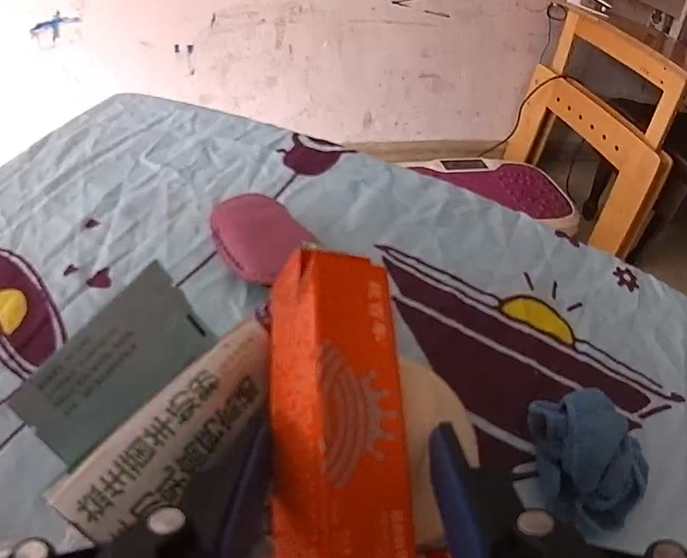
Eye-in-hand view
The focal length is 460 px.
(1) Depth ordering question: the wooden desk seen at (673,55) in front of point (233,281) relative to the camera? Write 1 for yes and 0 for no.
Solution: 0
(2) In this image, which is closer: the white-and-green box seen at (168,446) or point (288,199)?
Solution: the white-and-green box seen at (168,446)
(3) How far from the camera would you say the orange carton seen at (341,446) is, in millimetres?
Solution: 101 mm
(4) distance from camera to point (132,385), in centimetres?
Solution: 12.3 cm
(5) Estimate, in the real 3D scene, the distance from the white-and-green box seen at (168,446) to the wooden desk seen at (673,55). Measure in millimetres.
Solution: 1657 mm
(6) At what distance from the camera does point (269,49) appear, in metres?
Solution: 1.266 m
